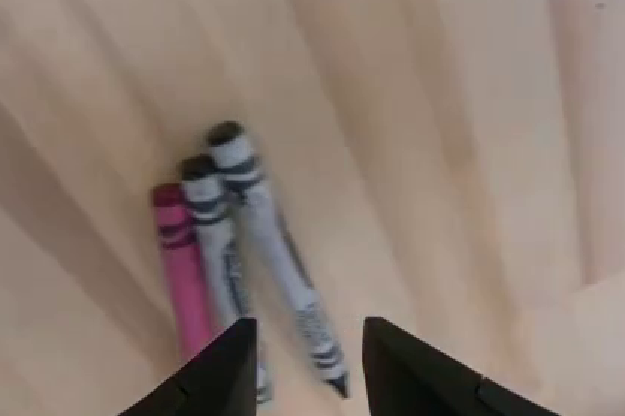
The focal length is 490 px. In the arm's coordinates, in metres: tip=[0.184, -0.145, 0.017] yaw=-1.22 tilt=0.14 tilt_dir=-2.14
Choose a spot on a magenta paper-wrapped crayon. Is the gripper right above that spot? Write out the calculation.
Magenta paper-wrapped crayon: at (174, 220)
Going straight down, the gripper lands at: (298, 279)
Error right in the picture ≈ -0.031 m
Error up in the picture ≈ 0.021 m
Picture right, in the arm's axes = (cos(yaw), sin(yaw)) = (cos(-1.22), sin(-1.22)) = (0.344, -0.939)
Picture up, in the arm's axes = (-sin(yaw), cos(yaw)) = (0.939, 0.344)
Move = error right × picture right + error up × picture up = -0.031 × (0.344, -0.939) + 0.021 × (0.939, 0.344) = (0.009, 0.036) m
Goal = tip + move = (0.184, -0.145) + (0.009, 0.036) = (0.193, -0.109) m
Distance to move = √(0.009² + 0.036²) = 0.037 m
Lined up (within 0.02 m)? 0.037 ≥ 0.02, so no
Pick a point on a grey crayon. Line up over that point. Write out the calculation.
Grey crayon: at (231, 145)
Going straight down, the gripper lands at: (298, 279)
Error right in the picture ≈ -0.016 m
Error up in the picture ≈ 0.038 m
Picture right, in the arm's axes = (cos(yaw), sin(yaw)) = (cos(-1.22), sin(-1.22)) = (0.344, -0.939)
Picture up, in the arm's axes = (-sin(yaw), cos(yaw)) = (0.939, 0.344)
Move = error right × picture right + error up × picture up = -0.016 × (0.344, -0.939) + 0.038 × (0.939, 0.344) = (0.030, 0.028) m
Goal = tip + move = (0.184, -0.145) + (0.030, 0.028) = (0.214, -0.117) m
Distance to move = √(0.030² + 0.028²) = 0.041 m
Lined up to begin with (within 0.02 m)? 0.041 ≥ 0.02, so no
